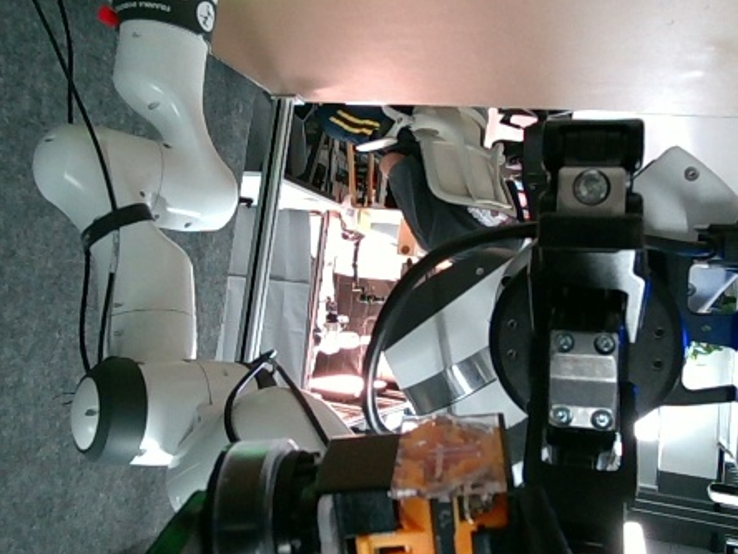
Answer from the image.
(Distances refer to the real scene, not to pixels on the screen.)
Can you measure point 434,456 to point 250,35?
About 119.0 centimetres

Taking depth into account, what's the distance between point 710,87 and point 321,20?
About 72.6 centimetres

Report the depth value at point 321,20.
About 109.8 centimetres

distance camera point 710,87
About 115.6 centimetres

Depth order question: does point 250,35 come after point 85,148 going away from the camera?
Yes

Give me the range from the camera to point 570,74.
About 118.4 centimetres

Is point 434,456 farther from the camera than point 142,415, or is it the other way around?
Point 142,415

